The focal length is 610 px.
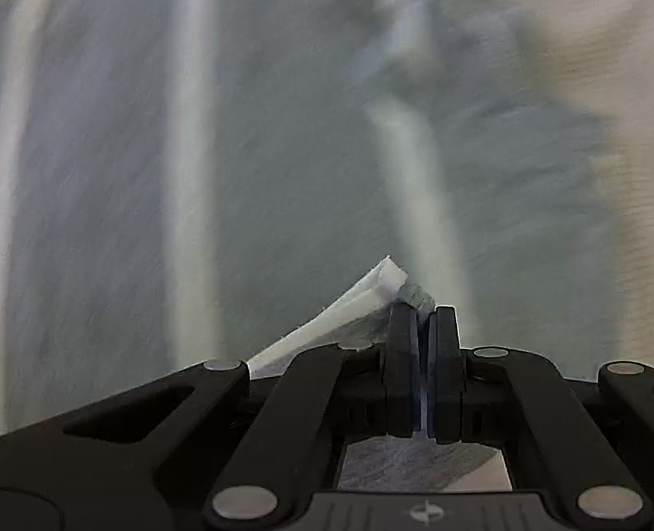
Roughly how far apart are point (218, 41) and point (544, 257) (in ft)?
0.47

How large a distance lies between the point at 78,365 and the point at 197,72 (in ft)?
0.37

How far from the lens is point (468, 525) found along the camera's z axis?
5.7 cm

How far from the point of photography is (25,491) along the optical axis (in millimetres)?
60

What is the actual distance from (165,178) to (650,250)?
0.544 ft

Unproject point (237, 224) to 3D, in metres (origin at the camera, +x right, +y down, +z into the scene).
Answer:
(-0.029, -0.013, 0.195)

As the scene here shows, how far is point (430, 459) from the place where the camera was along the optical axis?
0.453 ft

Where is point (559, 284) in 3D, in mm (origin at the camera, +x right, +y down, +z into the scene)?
(73, 7, 184)

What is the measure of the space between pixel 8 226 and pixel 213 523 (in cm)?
17.1

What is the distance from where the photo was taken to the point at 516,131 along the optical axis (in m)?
0.21

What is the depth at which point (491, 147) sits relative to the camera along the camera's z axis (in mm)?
205

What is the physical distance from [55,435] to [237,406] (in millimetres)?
28

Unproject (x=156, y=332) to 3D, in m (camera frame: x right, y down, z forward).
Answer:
(-0.052, 0.021, 0.182)

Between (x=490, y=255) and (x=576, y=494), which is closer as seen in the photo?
(x=576, y=494)

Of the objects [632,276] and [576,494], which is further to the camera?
[632,276]

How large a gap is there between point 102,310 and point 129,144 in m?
0.06

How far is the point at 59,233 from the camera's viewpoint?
0.19 metres

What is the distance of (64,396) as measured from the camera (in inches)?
6.94

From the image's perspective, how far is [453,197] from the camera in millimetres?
197

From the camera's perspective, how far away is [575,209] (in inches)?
7.60
